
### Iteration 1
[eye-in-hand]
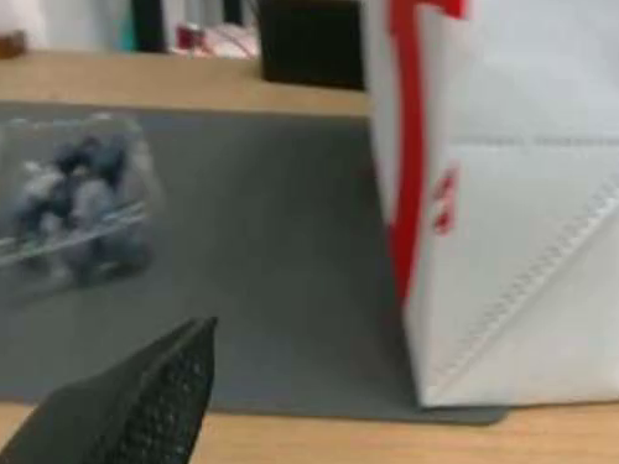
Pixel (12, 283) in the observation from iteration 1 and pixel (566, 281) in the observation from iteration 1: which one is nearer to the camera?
Pixel (566, 281) in the observation from iteration 1 is closer.
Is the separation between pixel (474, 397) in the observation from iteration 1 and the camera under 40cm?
Yes.

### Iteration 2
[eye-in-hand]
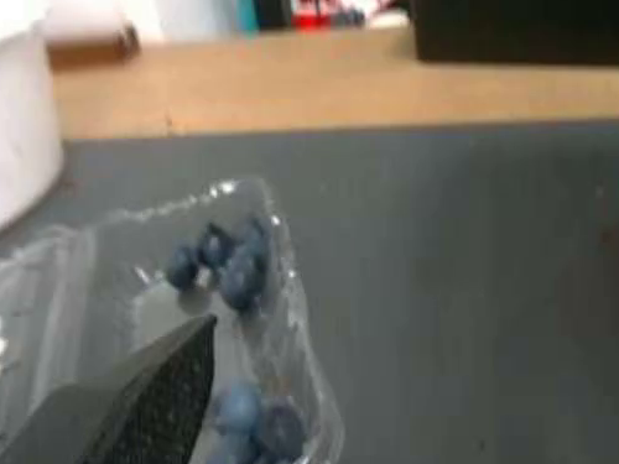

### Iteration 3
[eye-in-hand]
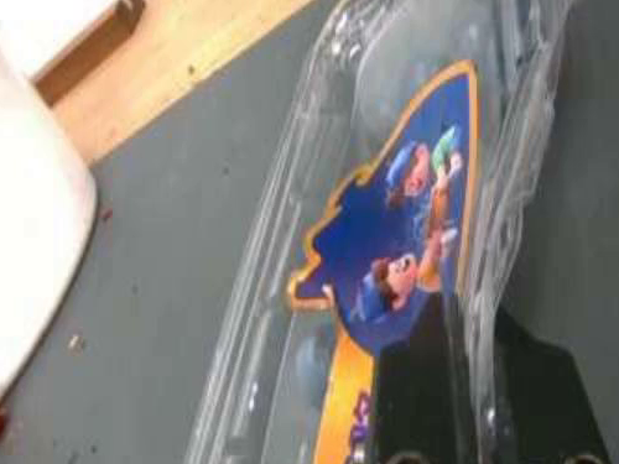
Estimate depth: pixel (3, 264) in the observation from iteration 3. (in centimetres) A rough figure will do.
Depth: 33cm.
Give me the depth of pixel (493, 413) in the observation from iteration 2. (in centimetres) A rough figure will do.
Its depth is about 24cm.
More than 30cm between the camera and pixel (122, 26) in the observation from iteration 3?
Yes.
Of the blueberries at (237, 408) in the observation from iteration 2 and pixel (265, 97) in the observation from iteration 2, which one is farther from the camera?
Pixel (265, 97) in the observation from iteration 2.
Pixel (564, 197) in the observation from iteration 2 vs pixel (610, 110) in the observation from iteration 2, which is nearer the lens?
Pixel (564, 197) in the observation from iteration 2 is closer.
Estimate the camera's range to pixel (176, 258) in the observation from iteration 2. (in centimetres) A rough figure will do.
Roughly 34cm from the viewpoint.
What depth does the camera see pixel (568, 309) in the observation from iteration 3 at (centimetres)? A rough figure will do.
About 15cm.
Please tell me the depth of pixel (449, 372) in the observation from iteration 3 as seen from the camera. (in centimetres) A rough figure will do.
It's about 11cm away.
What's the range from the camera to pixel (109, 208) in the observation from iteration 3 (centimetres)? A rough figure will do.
Maybe 39cm.
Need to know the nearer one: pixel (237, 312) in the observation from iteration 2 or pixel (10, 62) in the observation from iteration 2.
Pixel (237, 312) in the observation from iteration 2 is nearer.
